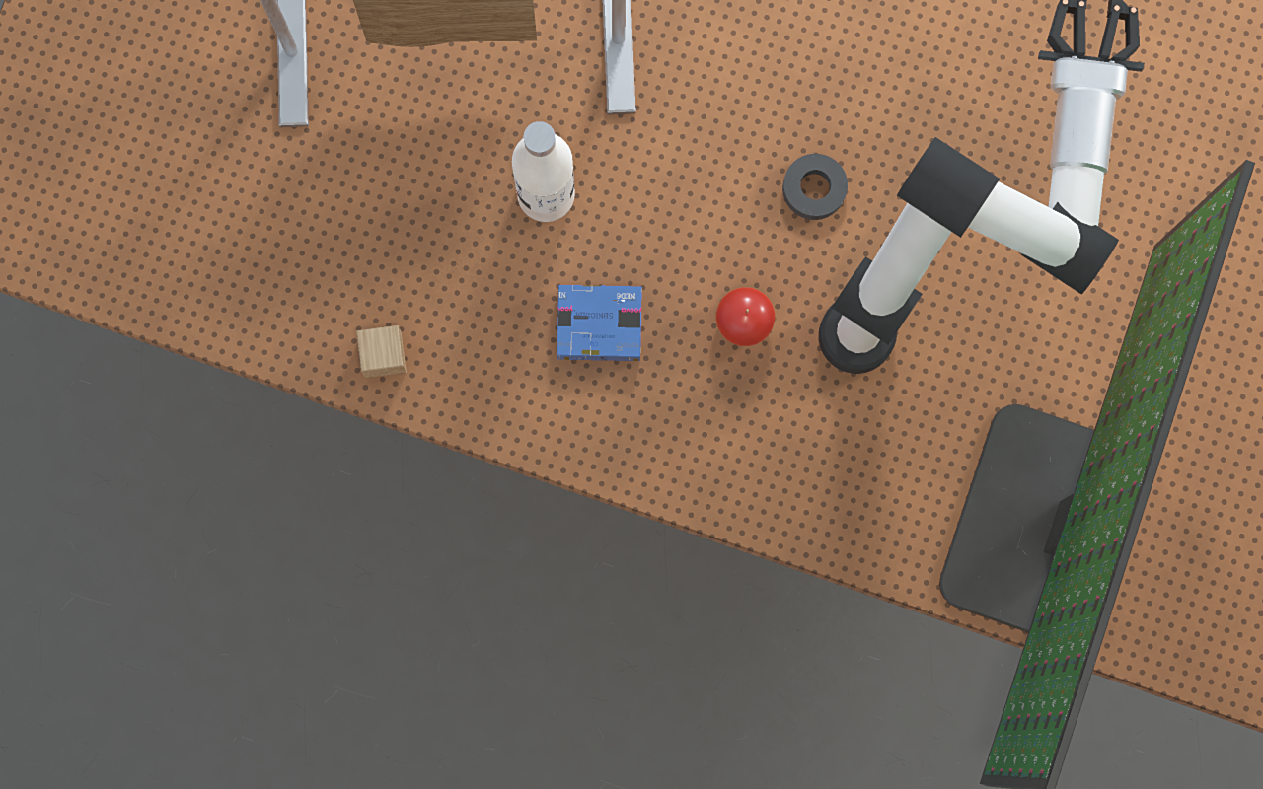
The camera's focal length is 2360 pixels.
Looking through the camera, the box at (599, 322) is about 2.42 metres away.
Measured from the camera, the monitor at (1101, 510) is 2.08 metres away.
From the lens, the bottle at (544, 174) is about 2.30 metres away.
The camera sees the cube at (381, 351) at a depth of 2.40 metres.
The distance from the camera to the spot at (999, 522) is 2.41 metres.
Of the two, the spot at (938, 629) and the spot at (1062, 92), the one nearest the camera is the spot at (1062, 92).
